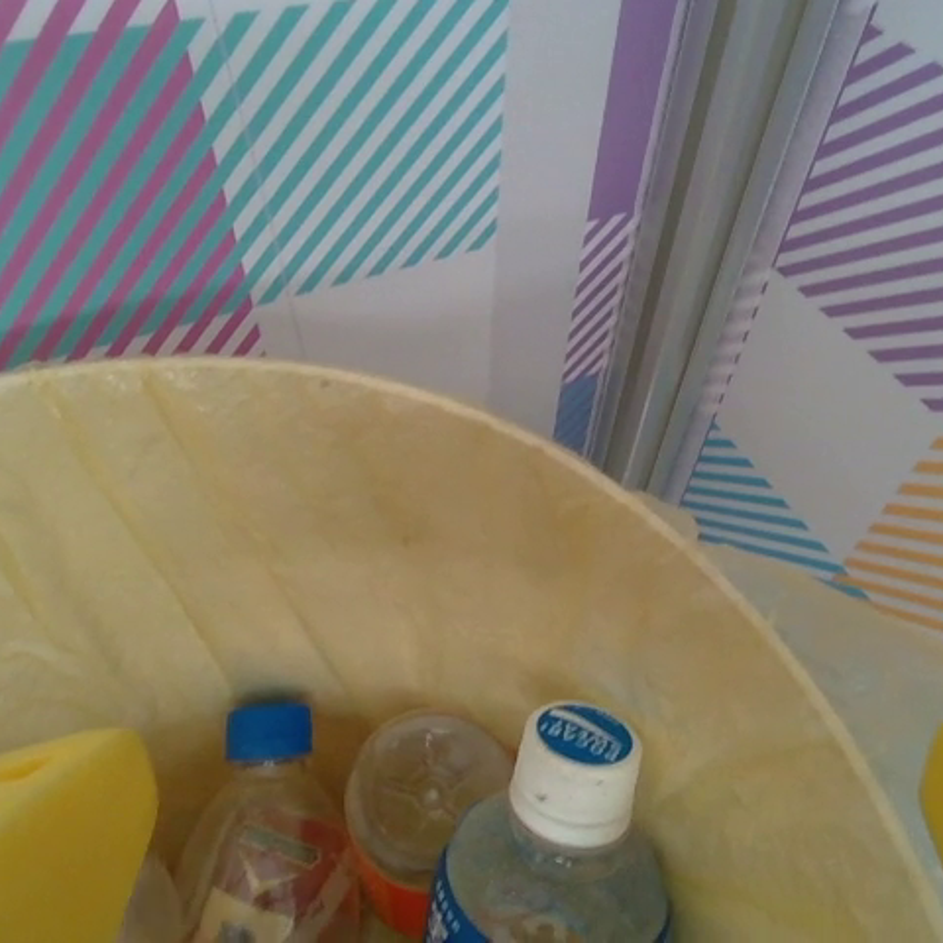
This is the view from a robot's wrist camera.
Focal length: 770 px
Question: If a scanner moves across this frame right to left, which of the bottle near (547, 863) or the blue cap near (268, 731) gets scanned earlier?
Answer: the bottle

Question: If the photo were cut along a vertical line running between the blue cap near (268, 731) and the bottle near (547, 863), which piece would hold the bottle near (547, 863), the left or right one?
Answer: right

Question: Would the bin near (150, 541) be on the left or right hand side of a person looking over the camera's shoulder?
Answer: left

